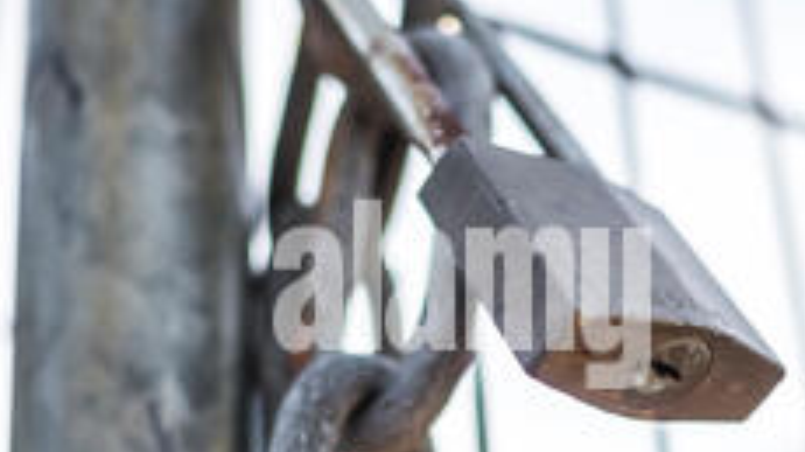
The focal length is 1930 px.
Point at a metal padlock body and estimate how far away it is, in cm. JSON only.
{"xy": [666, 299], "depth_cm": 22.7}
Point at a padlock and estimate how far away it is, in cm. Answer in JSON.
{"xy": [491, 180], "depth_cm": 23.9}
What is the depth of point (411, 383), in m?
0.25
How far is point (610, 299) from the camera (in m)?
0.22
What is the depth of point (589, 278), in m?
0.23
